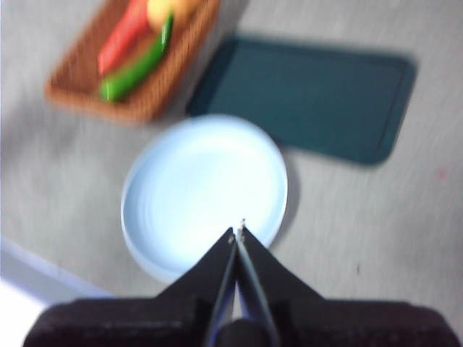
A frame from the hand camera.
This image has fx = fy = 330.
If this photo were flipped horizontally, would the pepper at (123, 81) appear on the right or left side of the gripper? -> right
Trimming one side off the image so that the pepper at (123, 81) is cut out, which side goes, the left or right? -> left
